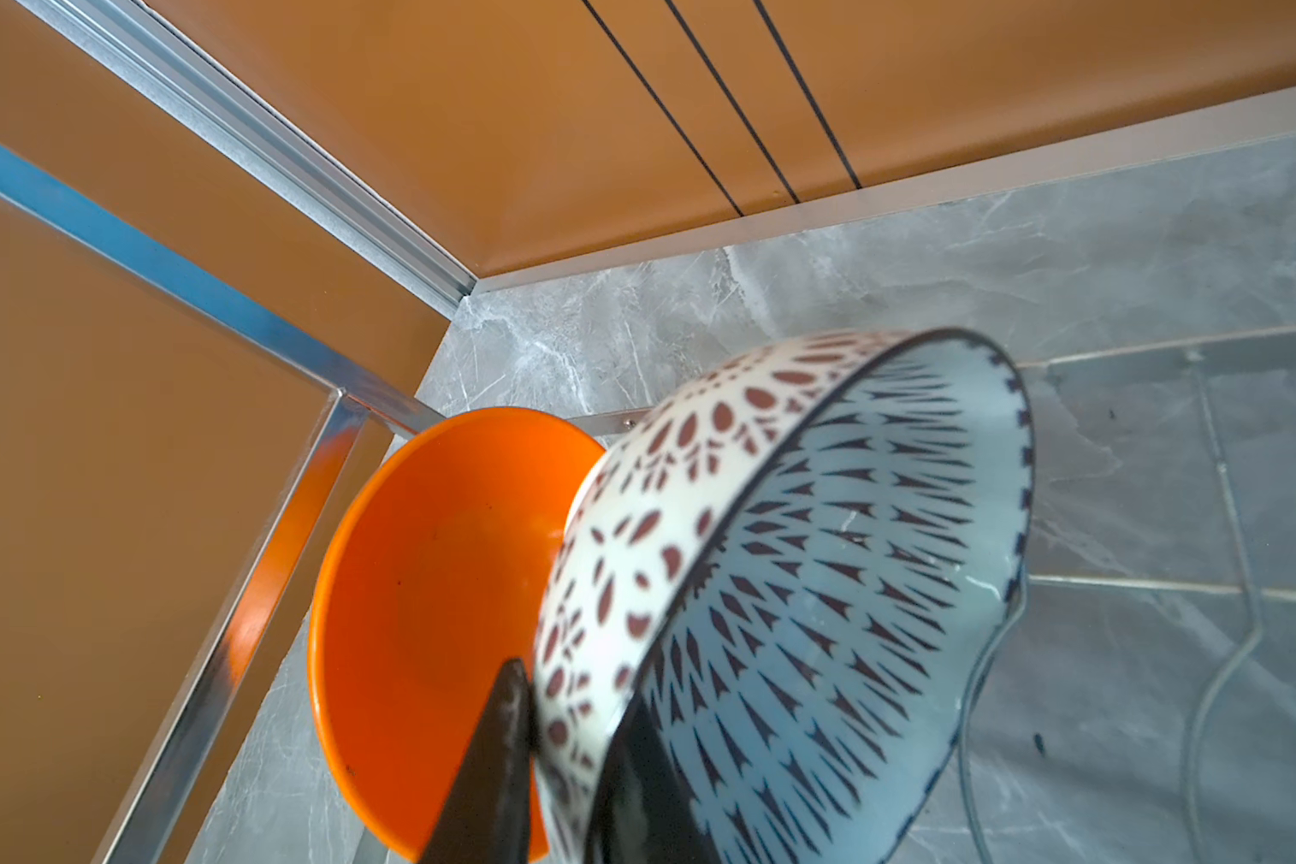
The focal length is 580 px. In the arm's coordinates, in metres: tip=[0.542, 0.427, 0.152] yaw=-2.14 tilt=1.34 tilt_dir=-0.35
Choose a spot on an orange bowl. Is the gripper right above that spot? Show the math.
Orange bowl: pixel (444, 547)
Where the gripper would land: (687, 737)
Offset right in the picture ≈ -0.069 m
Offset up in the picture ≈ 0.057 m
Picture right, in the arm's axes = (cos(yaw), sin(yaw)) = (cos(-2.14), sin(-2.14)) = (-0.539, -0.842)
Picture up, in the arm's axes = (-sin(yaw), cos(yaw)) = (0.842, -0.539)
Move = offset right × picture right + offset up × picture up = -0.069 × (-0.539, -0.842) + 0.057 × (0.842, -0.539) = (0.085, 0.027) m
New position = tip + move = (0.542, 0.427) + (0.085, 0.027) = (0.627, 0.454) m
Distance to move = √(0.085² + 0.027²) = 0.089 m
Lined up (within 0.02 m)? 0.089 ≥ 0.02, so no
